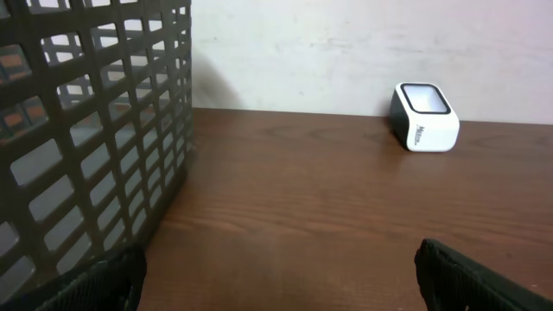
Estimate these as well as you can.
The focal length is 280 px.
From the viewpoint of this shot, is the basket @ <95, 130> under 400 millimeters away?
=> Yes
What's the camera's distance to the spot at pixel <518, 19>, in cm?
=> 50.7 centimeters
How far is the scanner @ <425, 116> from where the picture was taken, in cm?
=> 46.2 centimeters
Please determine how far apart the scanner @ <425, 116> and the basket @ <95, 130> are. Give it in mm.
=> 461 millimeters
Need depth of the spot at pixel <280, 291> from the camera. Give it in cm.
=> 26.1 centimeters
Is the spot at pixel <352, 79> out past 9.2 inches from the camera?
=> Yes
